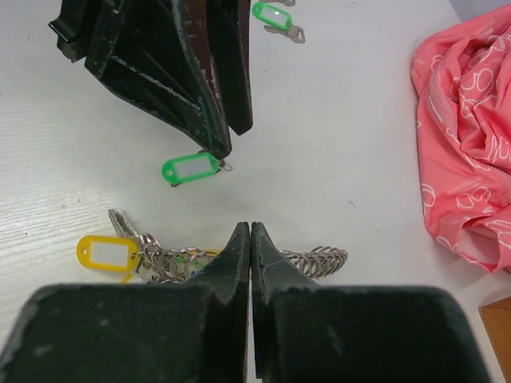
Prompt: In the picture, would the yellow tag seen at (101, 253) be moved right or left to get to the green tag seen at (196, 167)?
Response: right

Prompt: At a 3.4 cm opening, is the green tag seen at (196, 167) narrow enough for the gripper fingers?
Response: yes

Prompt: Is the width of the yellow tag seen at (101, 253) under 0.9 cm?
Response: no

